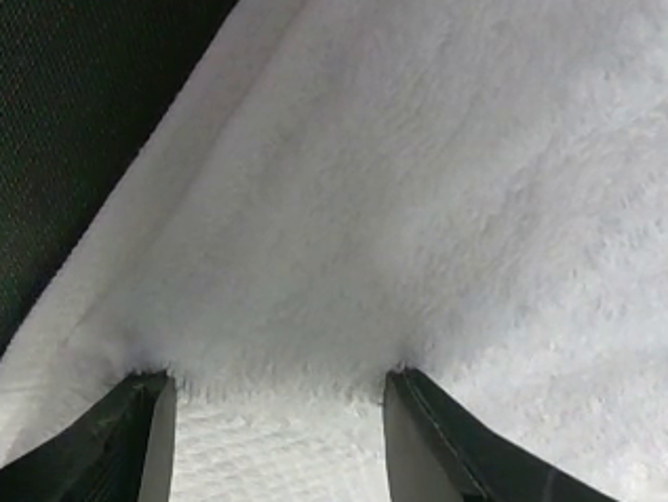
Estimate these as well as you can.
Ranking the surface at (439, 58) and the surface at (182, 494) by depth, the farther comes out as the surface at (182, 494).
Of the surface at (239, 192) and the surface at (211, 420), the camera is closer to the surface at (239, 192).
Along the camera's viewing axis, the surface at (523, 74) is 12.2 cm out.
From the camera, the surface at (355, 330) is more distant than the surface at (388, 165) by 2.0 cm.
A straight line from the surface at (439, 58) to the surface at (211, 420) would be 7.9 cm long.
